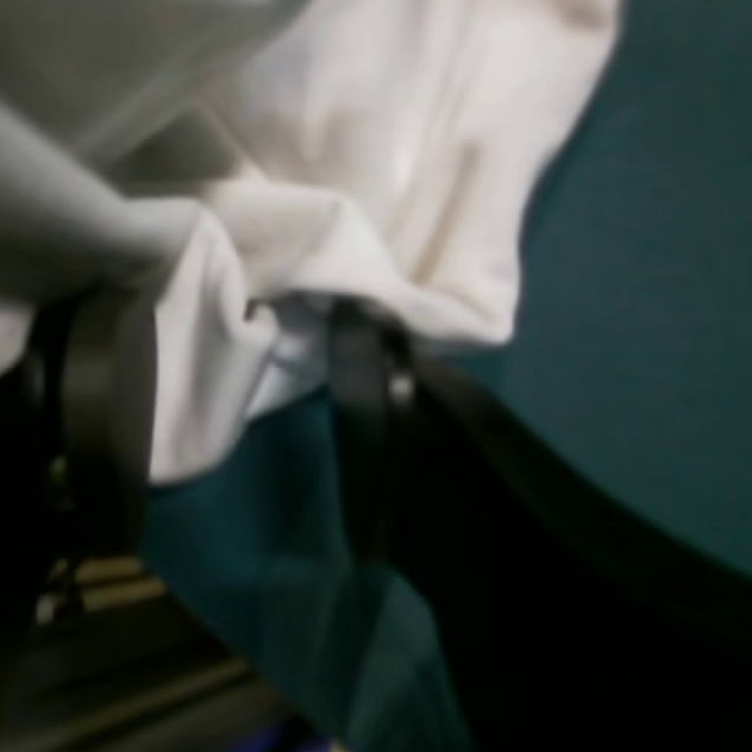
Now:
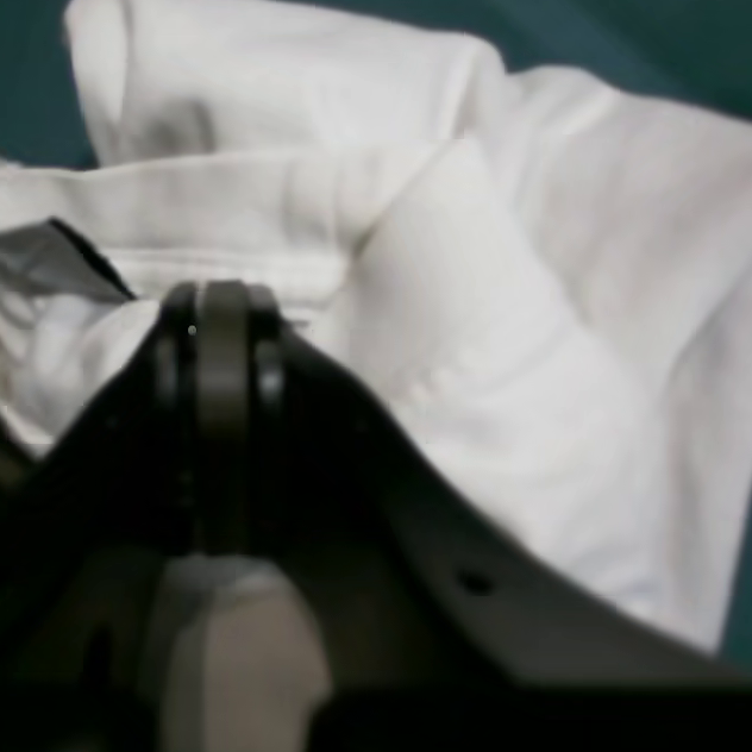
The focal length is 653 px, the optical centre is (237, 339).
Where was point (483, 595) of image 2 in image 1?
on the gripper
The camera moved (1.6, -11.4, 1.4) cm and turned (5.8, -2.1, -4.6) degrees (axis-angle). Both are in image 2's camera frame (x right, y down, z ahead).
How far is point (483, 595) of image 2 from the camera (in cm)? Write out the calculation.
In image 1: it moves with the camera, so can't triangulate
Depth by eye ≈ 5.5 cm
